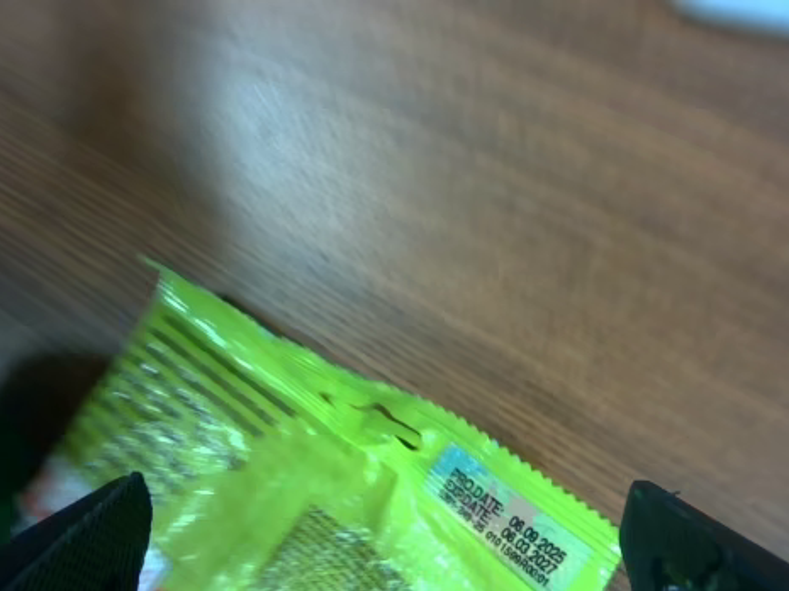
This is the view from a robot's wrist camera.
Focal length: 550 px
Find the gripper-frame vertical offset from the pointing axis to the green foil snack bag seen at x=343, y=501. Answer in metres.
down by 0.035 m
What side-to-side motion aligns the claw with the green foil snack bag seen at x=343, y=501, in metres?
left by 0.011 m
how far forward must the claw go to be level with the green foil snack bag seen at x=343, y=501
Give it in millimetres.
37 mm
